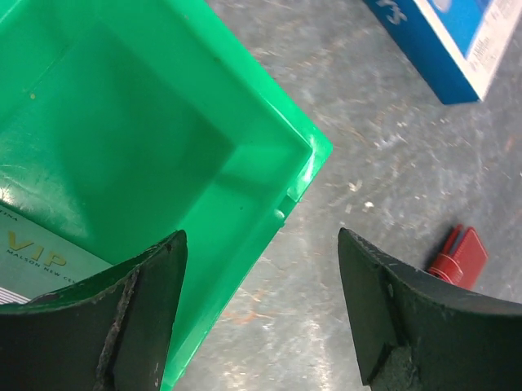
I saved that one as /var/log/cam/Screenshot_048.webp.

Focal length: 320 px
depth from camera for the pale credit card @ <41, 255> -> About 15.2 cm.
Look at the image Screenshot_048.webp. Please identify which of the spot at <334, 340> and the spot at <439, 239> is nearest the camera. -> The closer one is the spot at <334, 340>.
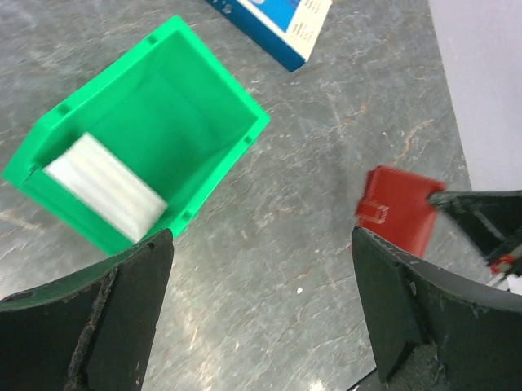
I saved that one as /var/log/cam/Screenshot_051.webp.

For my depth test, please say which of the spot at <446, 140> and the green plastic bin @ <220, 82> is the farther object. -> I'd go with the spot at <446, 140>.
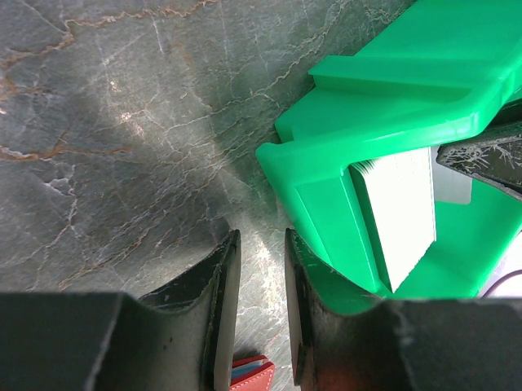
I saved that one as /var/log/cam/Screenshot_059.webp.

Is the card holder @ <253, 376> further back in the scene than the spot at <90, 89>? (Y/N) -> Y.
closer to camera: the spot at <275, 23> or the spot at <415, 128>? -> It's the spot at <415, 128>.
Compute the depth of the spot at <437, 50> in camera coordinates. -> Maybe 12.0 cm.
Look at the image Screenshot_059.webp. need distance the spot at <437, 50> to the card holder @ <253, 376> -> ~18.0 cm
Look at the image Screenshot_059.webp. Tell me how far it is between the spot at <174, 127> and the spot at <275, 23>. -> Close to 5.9 cm.
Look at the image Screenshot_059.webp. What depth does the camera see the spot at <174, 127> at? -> Maybe 11.7 cm.
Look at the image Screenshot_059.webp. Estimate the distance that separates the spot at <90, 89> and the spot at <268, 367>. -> Estimated: 17.0 cm.
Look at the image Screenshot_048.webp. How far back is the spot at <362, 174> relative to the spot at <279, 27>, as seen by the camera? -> Depth difference is 5.6 cm.
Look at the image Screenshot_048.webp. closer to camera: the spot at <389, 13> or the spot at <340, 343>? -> Looks like the spot at <389, 13>.
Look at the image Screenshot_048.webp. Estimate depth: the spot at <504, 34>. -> About 27.8 cm from the camera.
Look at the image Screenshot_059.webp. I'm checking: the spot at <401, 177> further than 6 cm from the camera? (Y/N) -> Y.
